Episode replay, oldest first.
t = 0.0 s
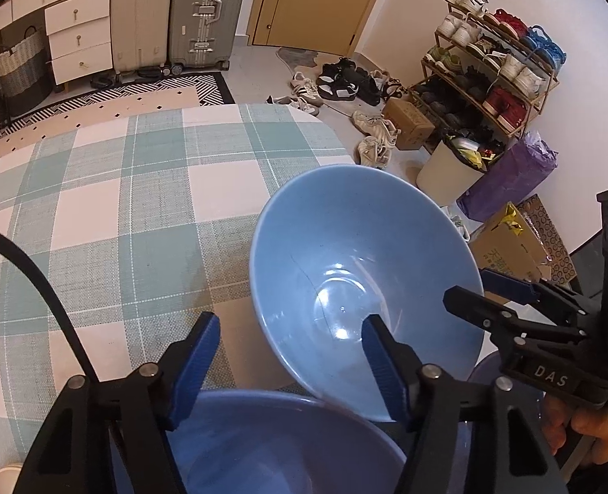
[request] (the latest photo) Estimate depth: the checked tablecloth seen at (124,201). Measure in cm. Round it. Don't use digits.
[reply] Twenty-seven centimetres.
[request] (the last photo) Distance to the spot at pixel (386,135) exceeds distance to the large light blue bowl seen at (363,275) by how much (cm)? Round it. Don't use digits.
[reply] One hundred twenty-nine centimetres.
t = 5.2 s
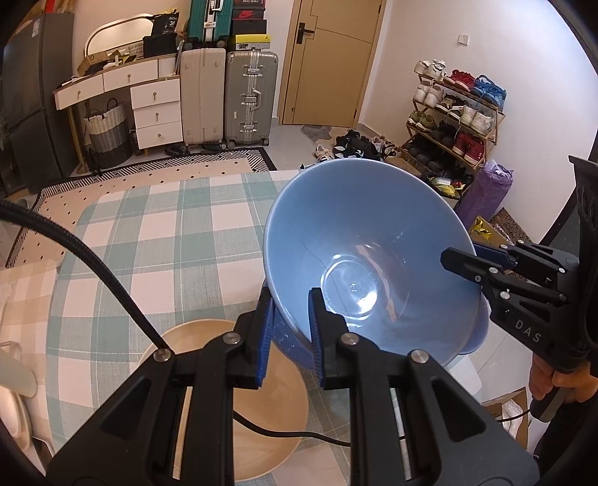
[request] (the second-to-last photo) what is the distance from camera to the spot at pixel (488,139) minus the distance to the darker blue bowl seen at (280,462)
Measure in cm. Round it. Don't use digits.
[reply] One hundred forty-six centimetres.
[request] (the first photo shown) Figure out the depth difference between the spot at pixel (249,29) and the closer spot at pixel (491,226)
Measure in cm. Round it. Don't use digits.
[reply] Ninety-four centimetres.
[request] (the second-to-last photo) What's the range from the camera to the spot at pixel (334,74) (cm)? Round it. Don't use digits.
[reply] Two hundred six centimetres.
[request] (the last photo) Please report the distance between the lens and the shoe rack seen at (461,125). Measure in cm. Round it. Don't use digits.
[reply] One hundred sixty-three centimetres.
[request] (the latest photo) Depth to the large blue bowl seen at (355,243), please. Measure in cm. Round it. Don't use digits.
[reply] Twenty-three centimetres.
